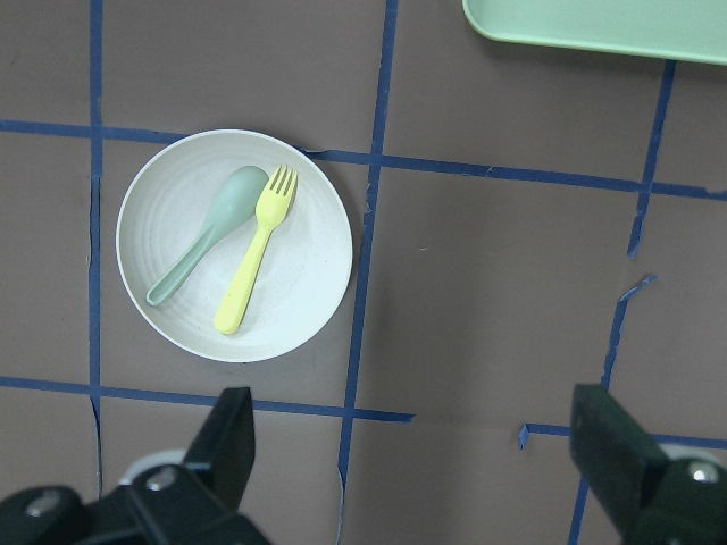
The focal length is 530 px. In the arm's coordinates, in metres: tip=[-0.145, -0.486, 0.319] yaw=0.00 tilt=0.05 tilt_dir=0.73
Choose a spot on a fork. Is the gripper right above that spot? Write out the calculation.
Fork: at (276, 198)
Going straight down, the gripper lands at: (381, 252)
Error right in the image ~ -0.087 m
Error up in the image ~ 0.050 m
Image right, in the arm's axes = (cos(yaw), sin(yaw)) = (cos(0.00), sin(0.00)) = (1.000, 0.000)
Image up, in the arm's axes = (-sin(yaw), cos(yaw)) = (0.000, 1.000)
Move = error right * image right + error up * image up = -0.087 * (1.000, 0.000) + 0.050 * (0.000, 1.000) = (-0.087, 0.050) m
Target = tip + move = (-0.145, -0.486) + (-0.087, 0.050) = (-0.232, -0.436) m
Distance to move = sqrt((-0.087)**2 + 0.050**2) = 0.100 m
Lined up (within 0.02 m)? 0.100 >= 0.02, so no
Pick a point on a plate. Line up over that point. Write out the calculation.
Plate: at (301, 284)
Going straight down, the gripper lands at: (381, 252)
Error right in the image ~ -0.071 m
Error up in the image ~ -0.027 m
Image right, in the arm's axes = (cos(yaw), sin(yaw)) = (cos(0.00), sin(0.00)) = (1.000, 0.000)
Image up, in the arm's axes = (-sin(yaw), cos(yaw)) = (0.000, 1.000)
Move = error right * image right + error up * image up = -0.071 * (1.000, 0.000) + (-0.027) * (0.000, 1.000) = (-0.071, -0.027) m
Target = tip + move = (-0.145, -0.486) + (-0.071, -0.027) = (-0.216, -0.513) m
Distance to move = sqrt((-0.071)**2 + (-0.027)**2) = 0.076 m
Already lined up (within 0.02 m)? 0.076 >= 0.02, so no
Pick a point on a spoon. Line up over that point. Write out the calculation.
Spoon: at (233, 204)
Going straight down, the gripper lands at: (381, 252)
Error right in the image ~ -0.124 m
Error up in the image ~ 0.045 m
Image right, in the arm's axes = (cos(yaw), sin(yaw)) = (cos(0.00), sin(0.00)) = (1.000, 0.000)
Image up, in the arm's axes = (-sin(yaw), cos(yaw)) = (0.000, 1.000)
Move = error right * image right + error up * image up = -0.124 * (1.000, 0.000) + 0.045 * (0.000, 1.000) = (-0.124, 0.045) m
Target = tip + move = (-0.145, -0.486) + (-0.124, 0.045) = (-0.269, -0.441) m
Distance to move = sqrt((-0.124)**2 + 0.045**2) = 0.132 m
Already lined up (within 0.02 m)? 0.132 >= 0.02, so no
